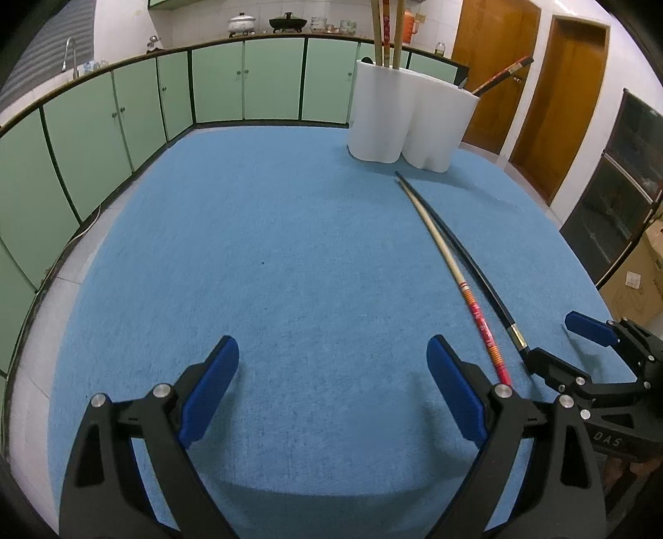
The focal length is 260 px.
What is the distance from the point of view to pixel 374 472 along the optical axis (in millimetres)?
93

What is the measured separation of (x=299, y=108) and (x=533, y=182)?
90.22 inches

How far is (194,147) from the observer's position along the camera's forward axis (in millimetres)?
291

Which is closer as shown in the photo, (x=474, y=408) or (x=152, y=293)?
(x=474, y=408)

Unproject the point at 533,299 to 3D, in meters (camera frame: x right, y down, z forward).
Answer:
(0.180, 0.024, 0.176)

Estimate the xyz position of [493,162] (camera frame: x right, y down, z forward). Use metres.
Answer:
(1.572, -1.068, 1.960)

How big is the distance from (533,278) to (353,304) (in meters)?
0.189

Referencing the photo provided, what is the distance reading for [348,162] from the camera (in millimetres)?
282

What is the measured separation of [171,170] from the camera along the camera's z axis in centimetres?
24.8

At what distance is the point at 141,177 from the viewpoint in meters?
1.156

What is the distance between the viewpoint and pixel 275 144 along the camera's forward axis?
0.986ft

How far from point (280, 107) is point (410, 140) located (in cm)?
181.7

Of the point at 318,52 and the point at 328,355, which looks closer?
the point at 328,355

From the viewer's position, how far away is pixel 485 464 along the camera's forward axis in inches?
1.63

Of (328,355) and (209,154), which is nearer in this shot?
(328,355)

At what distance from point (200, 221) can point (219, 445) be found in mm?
171

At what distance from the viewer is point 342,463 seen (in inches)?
3.76

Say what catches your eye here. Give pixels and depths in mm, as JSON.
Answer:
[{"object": "blue cloth table", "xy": [289, 231], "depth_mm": 193}]
